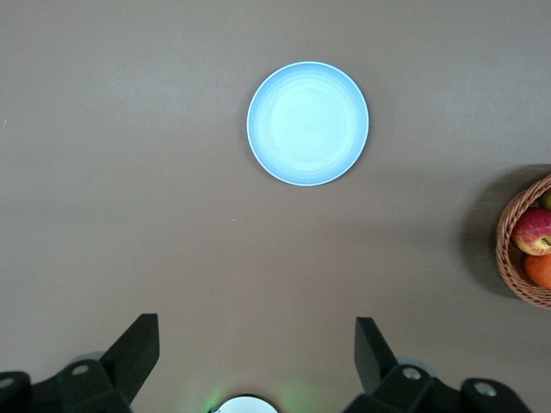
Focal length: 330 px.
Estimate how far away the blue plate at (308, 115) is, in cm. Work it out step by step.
True span ≈ 19.8 cm
Edge pixels: (307, 62), (307, 185)
Apparent span = 185 − 62 = 123 px
Distance from the camera = focal length × true span / apparent span = 330 × 19.8 / 123 = 53.1 cm
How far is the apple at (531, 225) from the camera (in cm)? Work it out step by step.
True span ≈ 7.2 cm
Edge pixels: (531, 208), (531, 254)
Apparent span = 254 − 208 = 46 px
Distance from the camera = focal length × true span / apparent span = 330 × 7.2 / 46 = 51.7 cm
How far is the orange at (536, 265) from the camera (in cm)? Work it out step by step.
True span ≈ 4.6 cm
Edge pixels: (536, 255), (536, 283)
Apparent span = 283 − 255 = 28 px
Distance from the camera = focal length × true span / apparent span = 330 × 4.6 / 28 = 54.2 cm
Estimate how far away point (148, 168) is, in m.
0.605
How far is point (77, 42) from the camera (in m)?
0.561
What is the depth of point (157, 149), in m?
0.595
